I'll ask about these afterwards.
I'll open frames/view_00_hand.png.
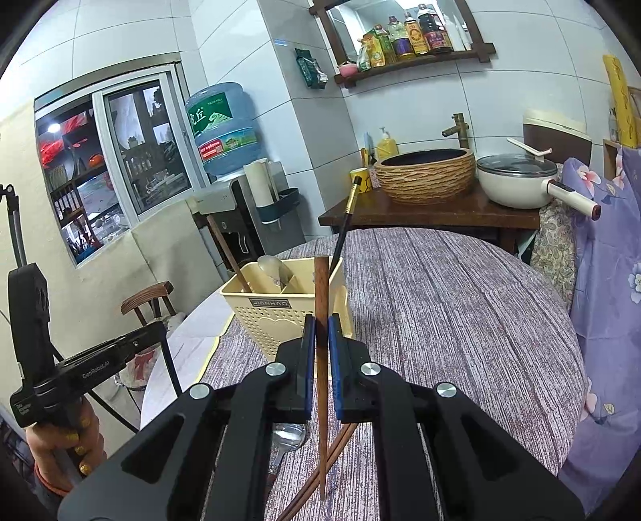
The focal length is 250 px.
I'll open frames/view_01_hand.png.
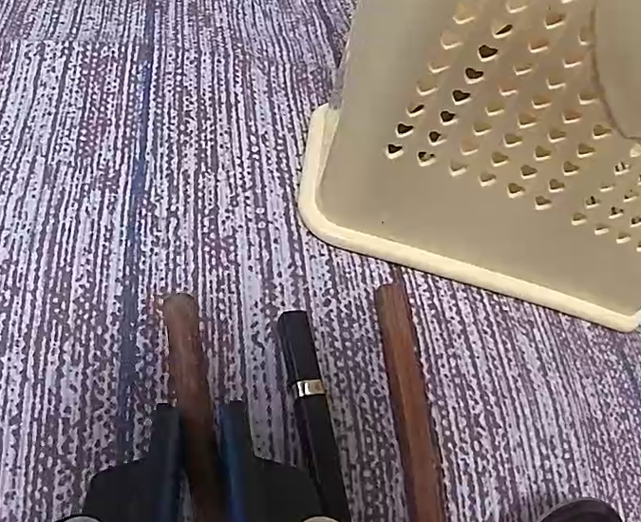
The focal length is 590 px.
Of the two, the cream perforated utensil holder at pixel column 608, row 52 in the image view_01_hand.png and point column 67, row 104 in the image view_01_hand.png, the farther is point column 67, row 104 in the image view_01_hand.png.
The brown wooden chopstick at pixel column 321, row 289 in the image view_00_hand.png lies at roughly 0.123 meters from the camera.
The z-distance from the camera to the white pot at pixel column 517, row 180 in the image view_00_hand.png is 0.467 meters.
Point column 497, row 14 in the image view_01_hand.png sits 0.107 meters from the camera.
